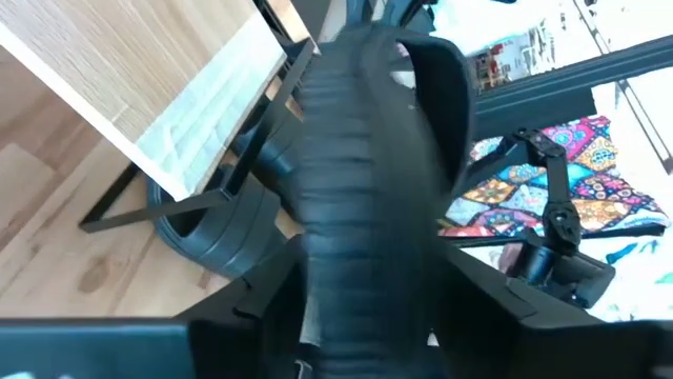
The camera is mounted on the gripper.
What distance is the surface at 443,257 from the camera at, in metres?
0.086 metres
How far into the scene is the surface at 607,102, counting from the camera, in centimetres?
277.2 centimetres
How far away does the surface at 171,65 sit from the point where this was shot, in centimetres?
23.0 centimetres
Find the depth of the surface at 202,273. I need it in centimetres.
38.5 centimetres
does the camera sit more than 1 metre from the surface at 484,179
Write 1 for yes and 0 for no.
0
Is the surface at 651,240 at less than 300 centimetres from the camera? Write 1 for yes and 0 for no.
1
